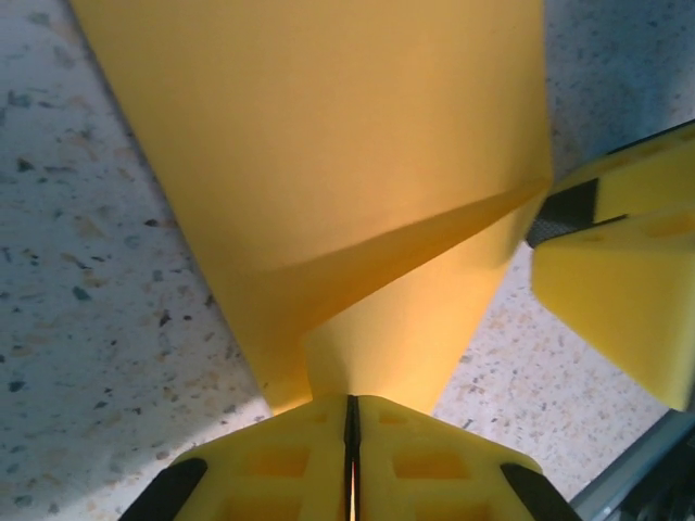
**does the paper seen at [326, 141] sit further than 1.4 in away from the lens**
Yep

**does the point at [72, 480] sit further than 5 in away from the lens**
Nope

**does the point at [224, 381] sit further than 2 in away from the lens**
Yep

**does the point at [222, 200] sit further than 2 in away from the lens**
Yep

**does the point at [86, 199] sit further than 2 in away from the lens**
Yep

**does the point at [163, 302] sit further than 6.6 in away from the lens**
Nope

